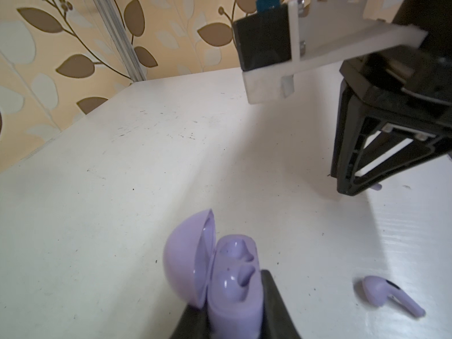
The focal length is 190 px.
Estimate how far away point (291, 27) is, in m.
0.100
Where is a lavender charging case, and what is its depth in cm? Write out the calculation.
Position in the image: (210, 271)
Opposite edges: (171, 286), (260, 272)
Apparent size = sqrt((260 - 171)^2 + (286 - 272)^2) = 90 px
Real size ≈ 3.5 cm
Depth = focal length * real size / apparent size = 190 * 3.5 / 90 = 7.4 cm
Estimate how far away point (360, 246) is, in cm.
15.4
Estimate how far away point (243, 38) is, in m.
0.107
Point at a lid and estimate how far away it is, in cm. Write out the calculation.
Position in the image: (191, 240)
Opposite edges: (180, 297), (195, 214)
Apparent size = sqrt((195 - 180)^2 + (297 - 214)^2) = 84 px
Real size ≈ 3.3 cm
Depth = focal length * real size / apparent size = 190 * 3.3 / 84 = 7.5 cm
